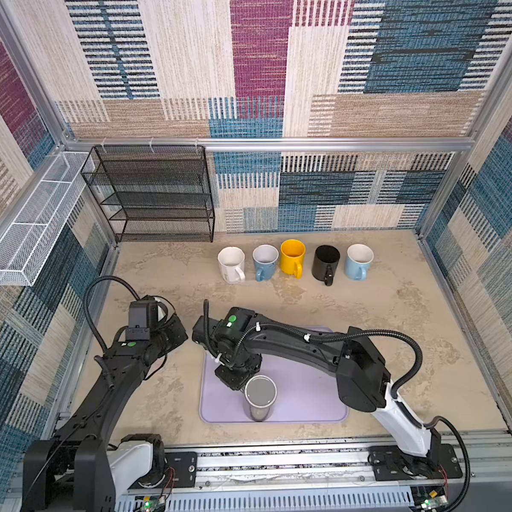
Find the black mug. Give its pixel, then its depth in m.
(325, 260), 1.024 m
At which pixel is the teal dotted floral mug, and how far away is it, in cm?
(265, 256), 107.0 cm
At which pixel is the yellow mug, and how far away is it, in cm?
(292, 252), 104.7 cm
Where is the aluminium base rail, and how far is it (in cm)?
(316, 475), 74.3 cm
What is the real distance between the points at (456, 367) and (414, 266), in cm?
36.4
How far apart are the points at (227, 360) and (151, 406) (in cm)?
29.2
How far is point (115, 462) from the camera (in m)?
0.534
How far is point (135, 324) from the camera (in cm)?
66.6
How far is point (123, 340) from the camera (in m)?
0.667
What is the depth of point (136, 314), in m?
0.666
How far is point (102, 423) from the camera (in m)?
0.456
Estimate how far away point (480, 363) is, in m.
0.960
